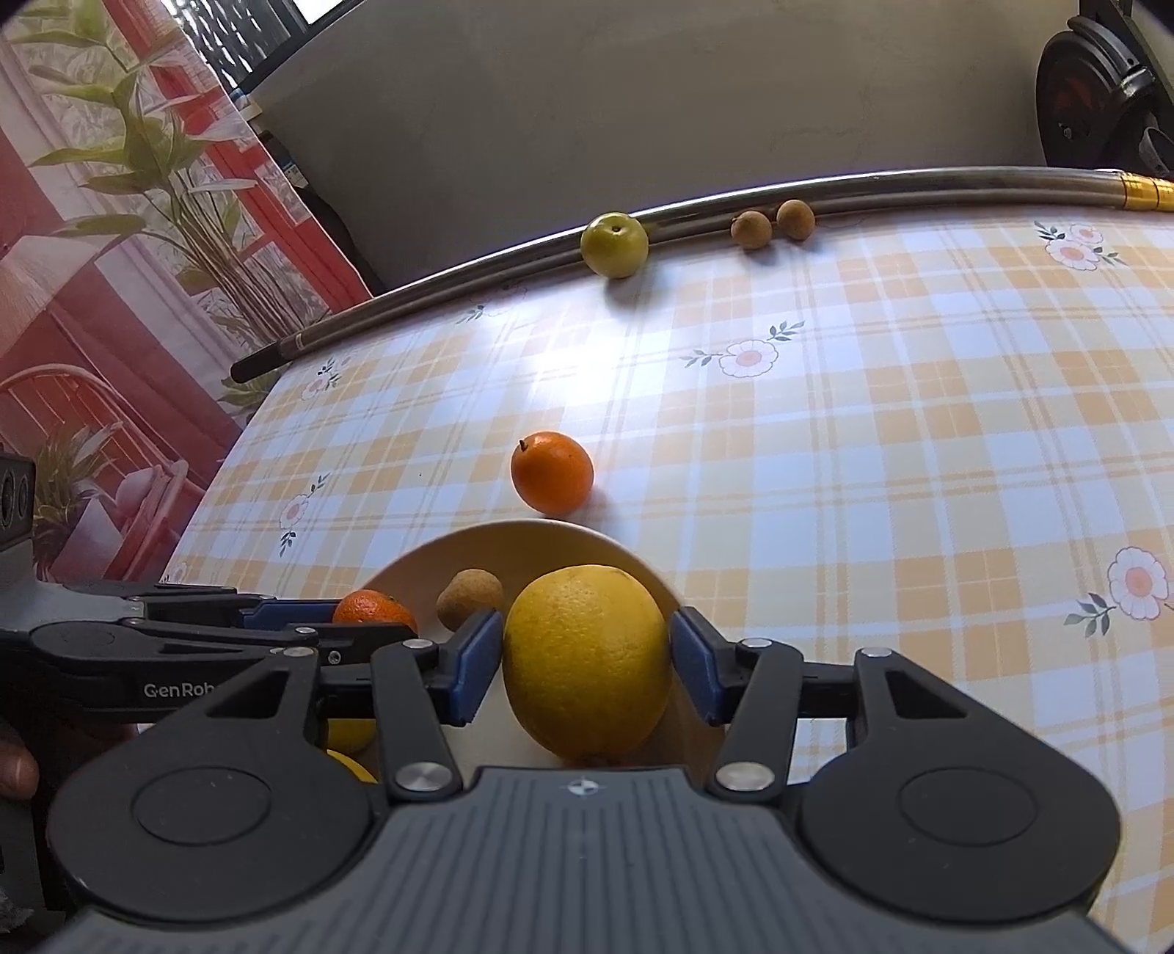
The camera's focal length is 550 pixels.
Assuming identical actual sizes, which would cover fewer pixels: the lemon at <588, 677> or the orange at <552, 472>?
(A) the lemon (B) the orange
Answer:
B
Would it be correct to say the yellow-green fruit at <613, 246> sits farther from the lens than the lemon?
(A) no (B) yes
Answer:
B
